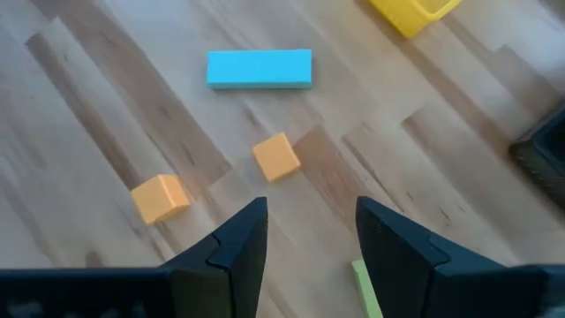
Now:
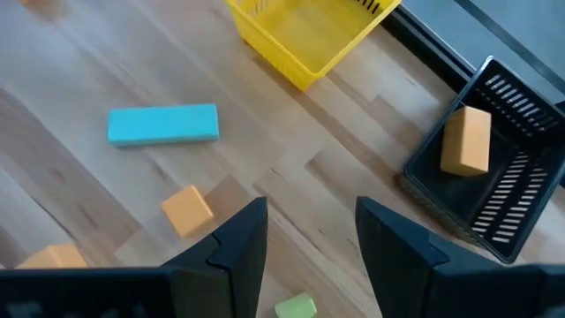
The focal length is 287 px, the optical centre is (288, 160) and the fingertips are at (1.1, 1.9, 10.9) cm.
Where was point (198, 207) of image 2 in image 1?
[287, 155]
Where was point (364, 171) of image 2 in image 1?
[471, 136]
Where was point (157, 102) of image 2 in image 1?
[253, 46]
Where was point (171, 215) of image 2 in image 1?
[261, 160]
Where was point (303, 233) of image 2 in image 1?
[389, 195]
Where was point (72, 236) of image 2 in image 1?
[175, 169]
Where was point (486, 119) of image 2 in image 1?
out of view
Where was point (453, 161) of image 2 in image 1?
out of view
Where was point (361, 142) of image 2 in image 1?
[473, 102]
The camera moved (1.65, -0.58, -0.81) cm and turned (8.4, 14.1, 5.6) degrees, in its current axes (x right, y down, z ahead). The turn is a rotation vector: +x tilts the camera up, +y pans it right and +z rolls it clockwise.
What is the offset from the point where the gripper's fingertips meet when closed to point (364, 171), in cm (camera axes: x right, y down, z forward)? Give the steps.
In image 1: (471, 136)
Lens distortion: small, but the shift is too small to rely on once the turn is undone
Depth ≈ 27.9 cm
Right of the camera = (x − centre x) × depth ÷ focal length = (364 − 288) × 27.9 ÷ 287 = 7.4 cm
Down from the camera = (y − centre y) × depth ÷ focal length = (171 − 160) × 27.9 ÷ 287 = 1.1 cm
Offset = (right, down, depth) − fingertips = (7.4, 1.1, 27.9) − (1.1, 1.9, 10.9) = (6.3, -0.8, 17.0) cm
Between the fingers? no
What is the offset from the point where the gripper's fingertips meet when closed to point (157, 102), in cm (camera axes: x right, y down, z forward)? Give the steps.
In image 1: (253, 46)
Lens distortion: small, but the shift is too small to rely on once the turn is undone
Depth ≈ 26.3 cm
Right of the camera = (x − centre x) × depth ÷ focal length = (157 − 288) × 26.3 ÷ 287 = -12.0 cm
Down from the camera = (y − centre y) × depth ÷ focal length = (102 − 160) × 26.3 ÷ 287 = -5.3 cm
Offset = (right, down, depth) − fingertips = (-12.0, -5.3, 26.3) − (1.1, 1.9, 10.9) = (-13.1, -7.2, 15.4) cm
Between the fingers? no
